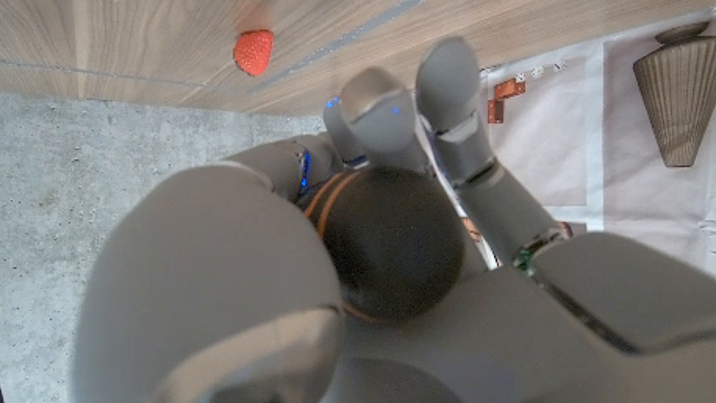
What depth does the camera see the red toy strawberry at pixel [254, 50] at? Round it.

Seen from the camera, the red toy strawberry at pixel [254, 50] lies at a depth of 37cm.

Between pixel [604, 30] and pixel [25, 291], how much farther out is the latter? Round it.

From the camera, pixel [25, 291] is more distant than pixel [604, 30] by 20cm.

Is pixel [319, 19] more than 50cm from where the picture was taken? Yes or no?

No

